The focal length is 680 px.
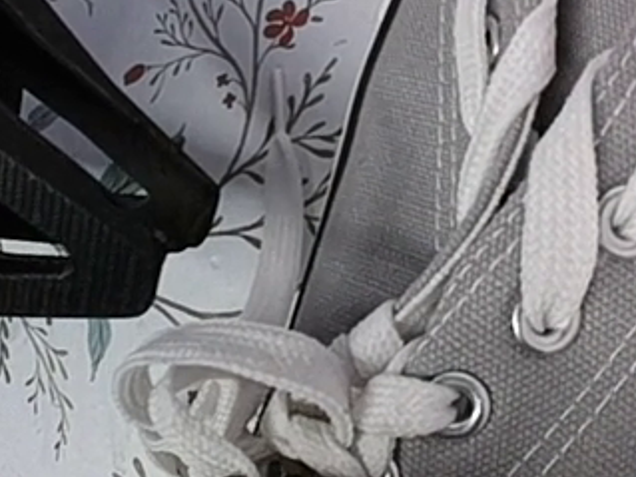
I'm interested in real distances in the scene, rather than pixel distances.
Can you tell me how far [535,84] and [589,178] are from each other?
18 mm

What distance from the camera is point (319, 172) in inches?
6.25

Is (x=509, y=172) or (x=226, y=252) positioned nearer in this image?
(x=509, y=172)

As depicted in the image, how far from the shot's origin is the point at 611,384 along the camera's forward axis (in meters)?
0.080

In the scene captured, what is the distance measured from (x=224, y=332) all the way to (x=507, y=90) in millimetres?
53

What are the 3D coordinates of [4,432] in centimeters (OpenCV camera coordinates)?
(-9.4, 6.2, 18.8)

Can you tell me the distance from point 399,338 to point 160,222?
64 millimetres

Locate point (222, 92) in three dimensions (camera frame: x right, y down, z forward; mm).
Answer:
(-25, -38, 174)

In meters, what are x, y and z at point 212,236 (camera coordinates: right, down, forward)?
(-0.026, 0.000, 0.168)

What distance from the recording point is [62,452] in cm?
17.7

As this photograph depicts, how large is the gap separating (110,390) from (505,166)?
12.6 cm

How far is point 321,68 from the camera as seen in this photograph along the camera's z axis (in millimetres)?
163

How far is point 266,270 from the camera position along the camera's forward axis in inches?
6.31

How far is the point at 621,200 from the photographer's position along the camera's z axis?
0.080 m

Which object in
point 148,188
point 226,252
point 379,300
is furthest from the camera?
point 226,252

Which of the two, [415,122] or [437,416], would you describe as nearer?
[437,416]

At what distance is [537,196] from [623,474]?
0.125ft

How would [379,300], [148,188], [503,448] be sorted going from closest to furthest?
1. [503,448]
2. [379,300]
3. [148,188]

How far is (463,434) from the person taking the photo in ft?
0.277

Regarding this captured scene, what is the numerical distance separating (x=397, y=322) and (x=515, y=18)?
4.9cm

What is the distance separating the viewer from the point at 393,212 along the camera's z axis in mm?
117

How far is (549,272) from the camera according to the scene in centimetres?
8.1

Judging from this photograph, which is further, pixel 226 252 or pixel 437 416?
pixel 226 252
